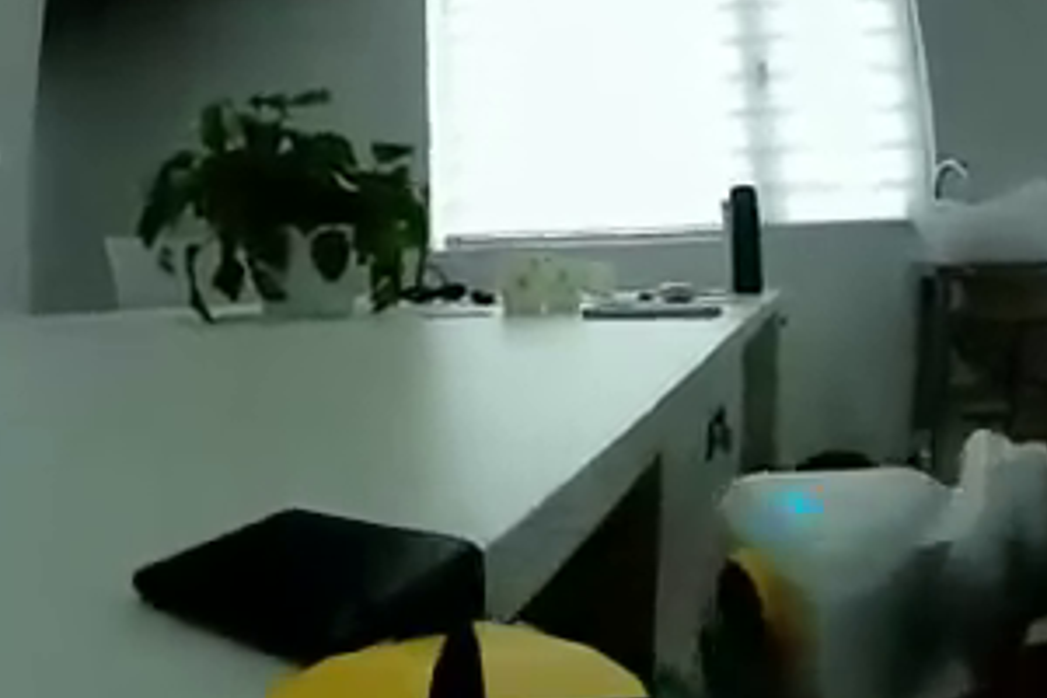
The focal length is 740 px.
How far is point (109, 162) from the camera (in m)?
3.56
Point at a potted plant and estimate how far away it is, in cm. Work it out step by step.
Location: (305, 218)
Edges: (144, 207), (423, 199)
Span in the image = √((423 − 144)² + (207 − 199)²) = 279 px
True span ≈ 39.3 cm
Distance from the camera = focal length × true span / span in the image = 740 × 39.3 / 279 = 104.2 cm
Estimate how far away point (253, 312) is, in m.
1.07
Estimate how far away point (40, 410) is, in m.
0.31
